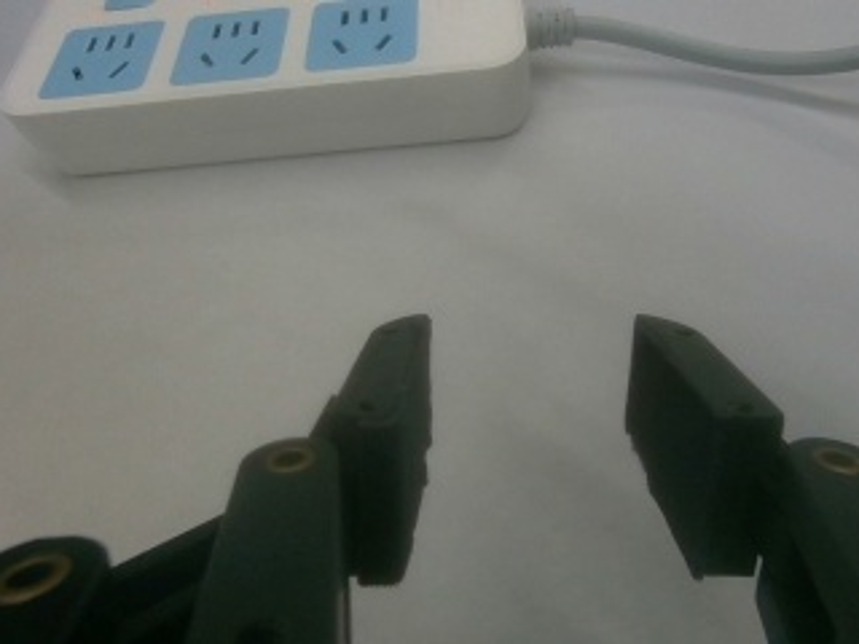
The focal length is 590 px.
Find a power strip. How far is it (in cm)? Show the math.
Pixel: (159, 84)
Endpoints: (4, 87), (527, 87)
Size in pixels = 527 - 4 = 523 px
True size ~ 16.6 cm
Distance = focal length * true size / size in pixels = 590 * 16.6 / 523 = 18.7 cm
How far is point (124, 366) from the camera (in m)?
0.165
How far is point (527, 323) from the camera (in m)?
0.162
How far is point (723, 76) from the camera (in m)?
0.202
